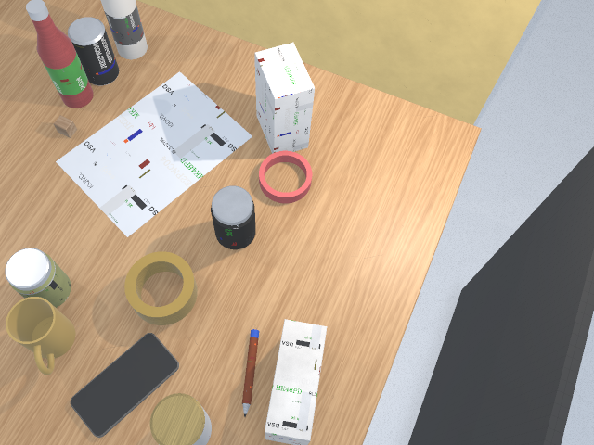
<question>I'd like to know the distance between the phone near (123, 385) and the bottle near (59, 57). Use m. A rough figure will do. Answer in a sentence.</question>
<answer>The straight-line distance between the phone near (123, 385) and the bottle near (59, 57) is 0.56 m.</answer>
<question>Range to the spot at pixel (195, 401), in m? A rough figure will do. Answer in a sentence.</question>
<answer>Measured from the camera, the spot at pixel (195, 401) is 0.81 m away.</answer>
<question>Let me know the depth of the phone near (123, 385). Use m. A rough figure will do. Answer in a sentence.</question>
<answer>The distance between the lens and the phone near (123, 385) is 0.91 m.</answer>
<question>Say how far the mug near (35, 324) is from the spot at pixel (486, 345). Use m. A rough figure will do. Answer in a sentence.</question>
<answer>The spot at pixel (486, 345) lies at a distance from the mug near (35, 324) of about 0.86 m.</answer>
<question>What distance is there between the spot at pixel (195, 401) and the spot at pixel (242, 227), in m? A rough figure will do. Answer in a sentence.</question>
<answer>In the real scene, the spot at pixel (195, 401) and the spot at pixel (242, 227) are separated by 0.28 m, point to point.</answer>
<question>Range to the bottle near (59, 57), in m? A rough figure will do. Answer in a sentence.</question>
<answer>The bottle near (59, 57) lies at roughly 1.01 m from the camera.</answer>
<question>Estimate how far from the lens the mug near (35, 324) is. Use m. A rough figure will do. Answer in a sentence.</question>
<answer>The z-distance from the camera to the mug near (35, 324) is 0.95 m.</answer>
